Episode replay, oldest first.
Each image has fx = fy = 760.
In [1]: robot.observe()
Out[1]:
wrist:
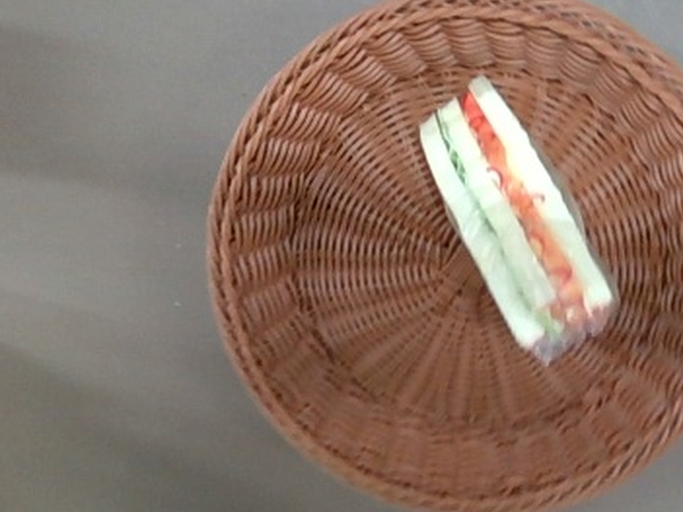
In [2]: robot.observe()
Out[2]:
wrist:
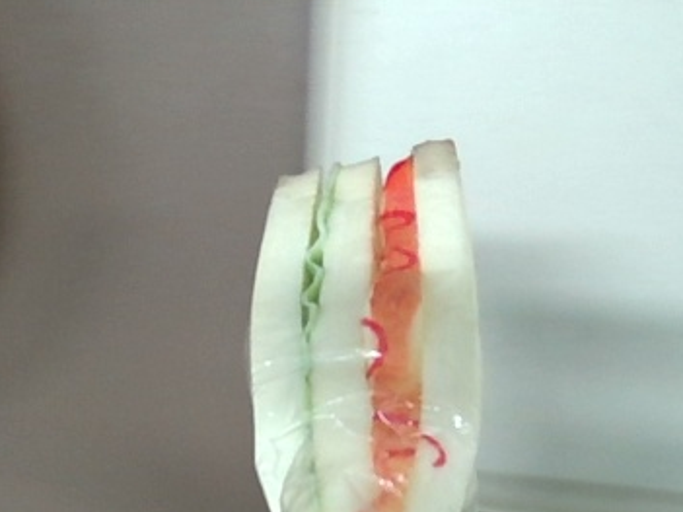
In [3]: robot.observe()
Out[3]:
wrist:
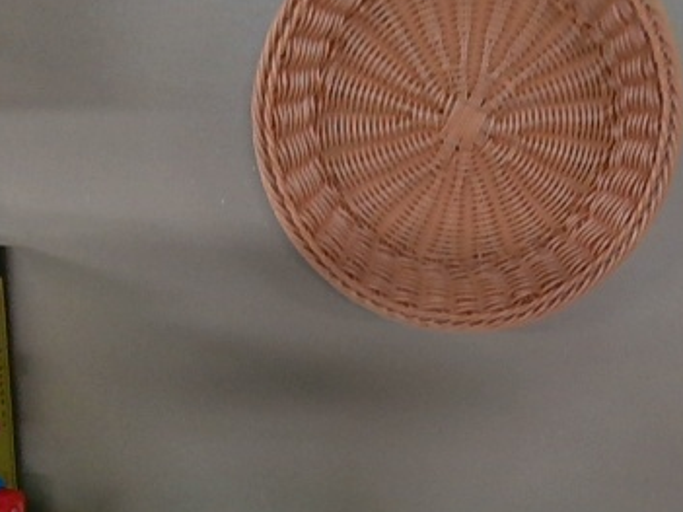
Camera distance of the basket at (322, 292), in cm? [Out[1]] 47 cm
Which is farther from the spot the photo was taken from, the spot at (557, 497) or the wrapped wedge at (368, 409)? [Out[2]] the spot at (557, 497)
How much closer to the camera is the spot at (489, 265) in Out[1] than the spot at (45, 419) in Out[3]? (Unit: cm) 32 cm
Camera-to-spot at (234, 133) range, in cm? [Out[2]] 37 cm
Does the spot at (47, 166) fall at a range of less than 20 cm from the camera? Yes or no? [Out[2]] no
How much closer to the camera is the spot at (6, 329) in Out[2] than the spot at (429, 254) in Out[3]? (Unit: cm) 18 cm
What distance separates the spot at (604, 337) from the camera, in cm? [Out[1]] 44 cm
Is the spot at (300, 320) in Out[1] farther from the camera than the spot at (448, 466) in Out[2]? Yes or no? yes
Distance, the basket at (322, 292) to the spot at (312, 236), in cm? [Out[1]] 4 cm
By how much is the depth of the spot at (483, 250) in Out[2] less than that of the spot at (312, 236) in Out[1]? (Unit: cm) 11 cm
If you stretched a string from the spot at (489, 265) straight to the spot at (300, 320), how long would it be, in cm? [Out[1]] 16 cm
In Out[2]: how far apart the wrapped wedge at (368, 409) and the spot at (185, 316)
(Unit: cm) 26 cm
